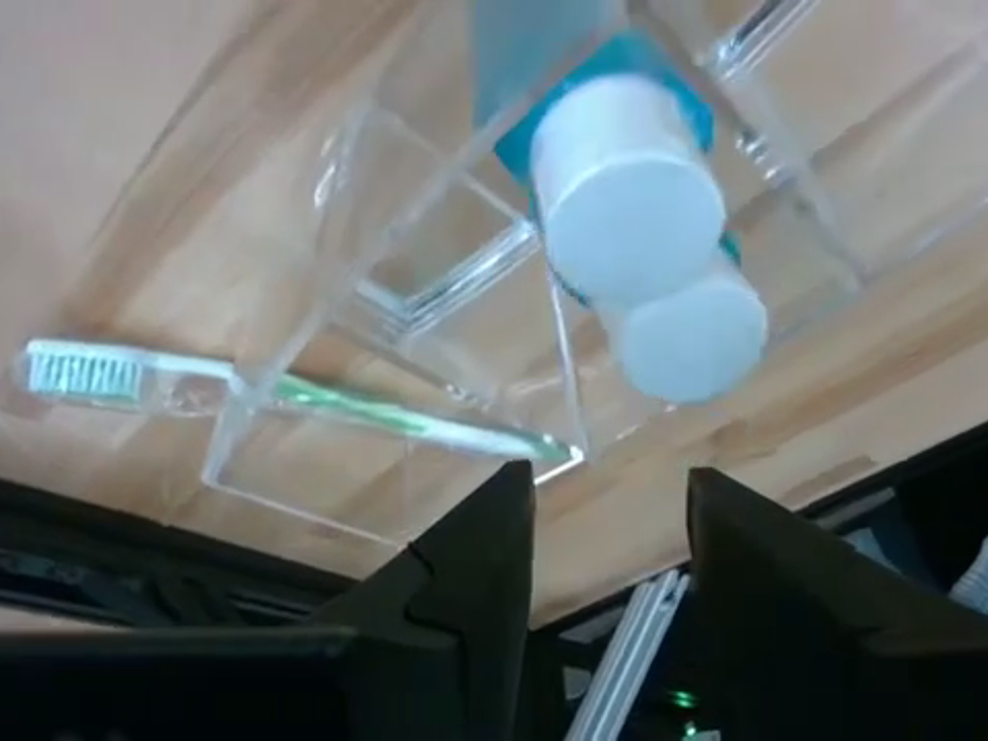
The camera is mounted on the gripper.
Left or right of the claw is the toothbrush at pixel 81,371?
left
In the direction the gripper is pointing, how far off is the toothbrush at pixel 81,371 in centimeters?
9.3
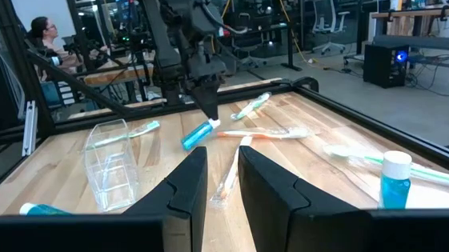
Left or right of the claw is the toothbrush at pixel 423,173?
right
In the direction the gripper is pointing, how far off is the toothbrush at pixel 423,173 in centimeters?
20.5
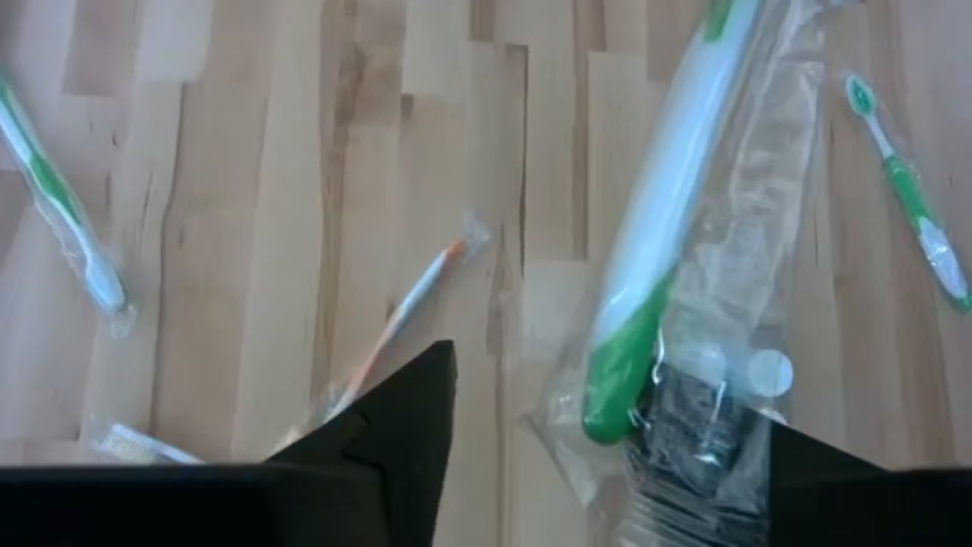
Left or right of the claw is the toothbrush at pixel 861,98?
right
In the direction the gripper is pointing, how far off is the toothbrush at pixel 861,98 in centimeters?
28.8
